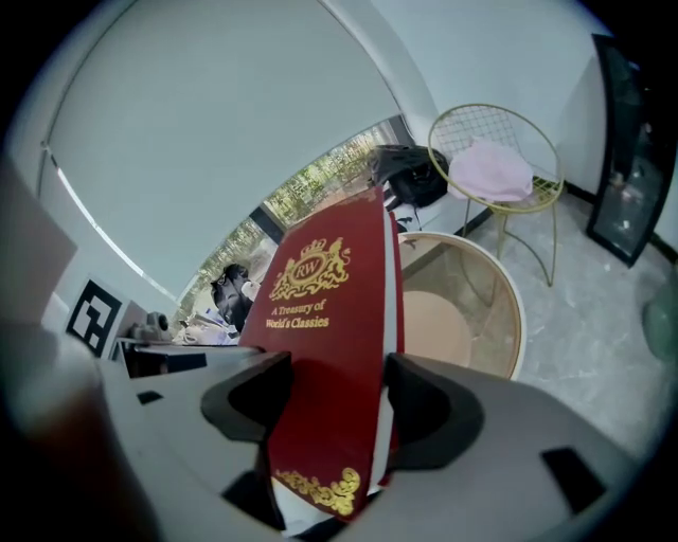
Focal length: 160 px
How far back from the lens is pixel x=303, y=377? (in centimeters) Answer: That's 9.3 cm.
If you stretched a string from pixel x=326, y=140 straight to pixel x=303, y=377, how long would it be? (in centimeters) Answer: Just about 81.2 cm.
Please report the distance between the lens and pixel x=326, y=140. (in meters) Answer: Depth: 0.579 m.
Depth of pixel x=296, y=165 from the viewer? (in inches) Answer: 24.1 in, roughly.
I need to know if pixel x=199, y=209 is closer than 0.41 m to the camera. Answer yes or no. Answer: no
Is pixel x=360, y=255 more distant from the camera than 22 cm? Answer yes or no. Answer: no
